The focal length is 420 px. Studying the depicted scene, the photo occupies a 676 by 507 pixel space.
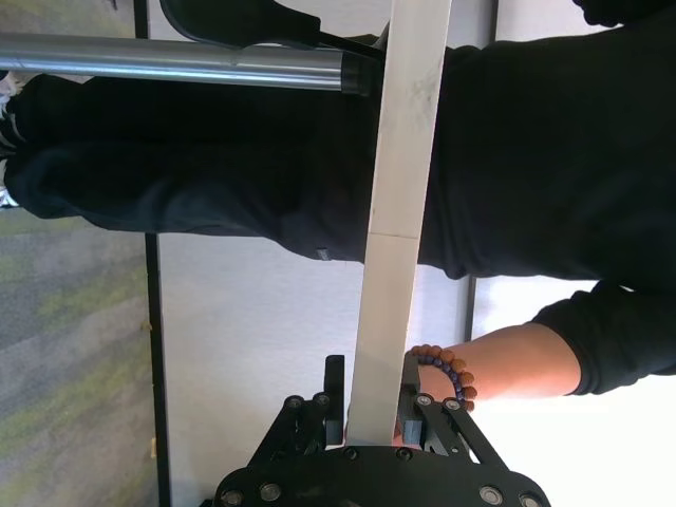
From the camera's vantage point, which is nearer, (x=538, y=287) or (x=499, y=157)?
(x=499, y=157)

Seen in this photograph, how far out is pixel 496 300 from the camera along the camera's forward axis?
3.805 ft

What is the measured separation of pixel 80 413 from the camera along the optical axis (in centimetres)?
107.5

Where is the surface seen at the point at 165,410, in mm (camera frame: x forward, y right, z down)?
(1415, -590, 528)

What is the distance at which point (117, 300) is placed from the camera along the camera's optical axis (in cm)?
119.9

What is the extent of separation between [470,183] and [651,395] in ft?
3.401

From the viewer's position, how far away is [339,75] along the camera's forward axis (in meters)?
0.286

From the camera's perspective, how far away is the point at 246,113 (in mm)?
634

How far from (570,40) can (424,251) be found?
1.089ft

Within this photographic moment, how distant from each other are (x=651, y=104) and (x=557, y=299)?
782 mm

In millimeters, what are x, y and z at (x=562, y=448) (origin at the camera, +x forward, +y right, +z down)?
(1210, 658, 564)

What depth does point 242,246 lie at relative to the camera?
128.0cm

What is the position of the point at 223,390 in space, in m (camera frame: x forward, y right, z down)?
(1.366, -0.377, 0.442)

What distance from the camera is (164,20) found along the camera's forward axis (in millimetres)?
1208

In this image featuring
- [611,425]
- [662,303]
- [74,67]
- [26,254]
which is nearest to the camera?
[74,67]

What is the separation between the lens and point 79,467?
1.082 meters

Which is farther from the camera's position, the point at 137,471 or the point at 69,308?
the point at 137,471

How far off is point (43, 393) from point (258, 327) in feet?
1.862

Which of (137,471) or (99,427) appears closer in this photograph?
(99,427)

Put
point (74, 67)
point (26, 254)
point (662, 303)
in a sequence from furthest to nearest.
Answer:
point (26, 254) > point (662, 303) > point (74, 67)

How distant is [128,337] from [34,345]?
331 millimetres

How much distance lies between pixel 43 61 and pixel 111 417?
116.0cm

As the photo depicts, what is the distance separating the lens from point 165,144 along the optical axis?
2.174 feet
